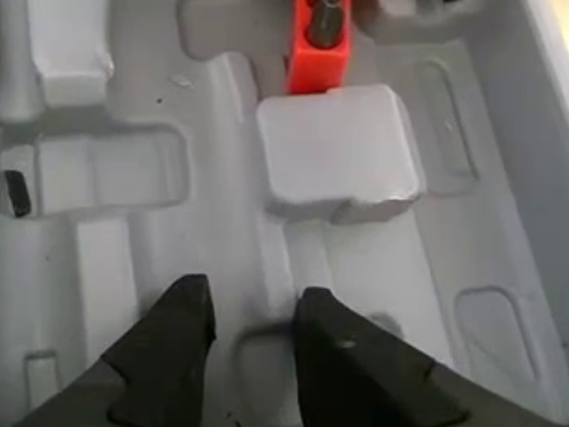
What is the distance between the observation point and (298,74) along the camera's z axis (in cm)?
11.7

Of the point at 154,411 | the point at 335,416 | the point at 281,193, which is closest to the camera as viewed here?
the point at 154,411

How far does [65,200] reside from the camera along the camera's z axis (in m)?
0.107

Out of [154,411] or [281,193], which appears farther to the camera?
[281,193]

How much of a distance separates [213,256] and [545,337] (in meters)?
0.065

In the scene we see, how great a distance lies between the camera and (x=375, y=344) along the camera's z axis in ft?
0.268

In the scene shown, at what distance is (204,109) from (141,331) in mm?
54

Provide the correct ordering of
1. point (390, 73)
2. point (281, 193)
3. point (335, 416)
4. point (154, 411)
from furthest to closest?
1. point (390, 73)
2. point (281, 193)
3. point (335, 416)
4. point (154, 411)

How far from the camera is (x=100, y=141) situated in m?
0.113

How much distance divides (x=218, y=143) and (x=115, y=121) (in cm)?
2.1

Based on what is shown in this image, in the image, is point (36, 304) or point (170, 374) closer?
point (170, 374)

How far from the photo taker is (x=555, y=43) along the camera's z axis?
0.129 m

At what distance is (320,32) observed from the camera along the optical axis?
113 mm

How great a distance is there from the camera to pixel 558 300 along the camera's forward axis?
0.122m

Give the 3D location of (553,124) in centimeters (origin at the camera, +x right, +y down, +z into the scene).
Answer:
(5.2, -1.8, 12.6)

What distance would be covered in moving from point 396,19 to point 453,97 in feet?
0.068

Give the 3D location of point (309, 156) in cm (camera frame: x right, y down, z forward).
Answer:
(0.4, -1.1, 11.2)

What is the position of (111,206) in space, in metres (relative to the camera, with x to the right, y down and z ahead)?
(-0.032, -0.001, 0.109)

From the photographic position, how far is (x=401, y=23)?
131 mm

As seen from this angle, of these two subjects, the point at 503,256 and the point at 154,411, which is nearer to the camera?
the point at 154,411

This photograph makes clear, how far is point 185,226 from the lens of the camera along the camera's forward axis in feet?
0.363
